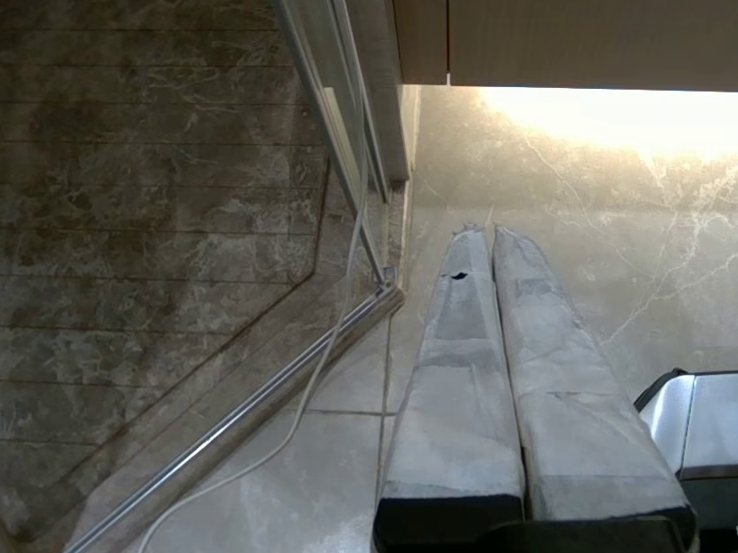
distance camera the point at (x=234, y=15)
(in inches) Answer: 42.5
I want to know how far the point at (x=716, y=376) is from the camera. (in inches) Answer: 21.3
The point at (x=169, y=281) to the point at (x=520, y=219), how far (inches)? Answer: 20.8
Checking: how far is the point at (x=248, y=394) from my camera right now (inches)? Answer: 32.1
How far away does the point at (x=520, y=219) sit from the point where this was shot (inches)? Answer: 33.5
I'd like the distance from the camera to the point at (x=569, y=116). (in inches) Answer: 37.5
